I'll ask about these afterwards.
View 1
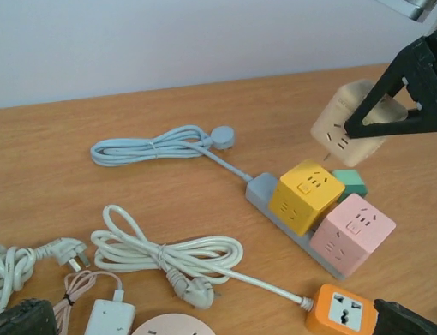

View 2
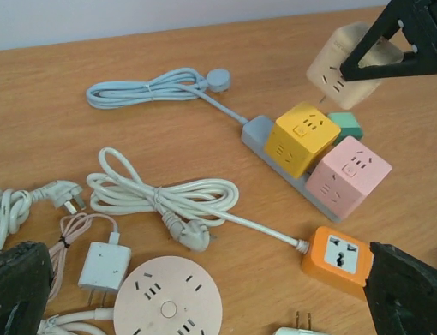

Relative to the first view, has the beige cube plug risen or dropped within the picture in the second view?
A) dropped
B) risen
B)
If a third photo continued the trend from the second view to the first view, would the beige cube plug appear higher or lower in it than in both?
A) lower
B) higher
A)
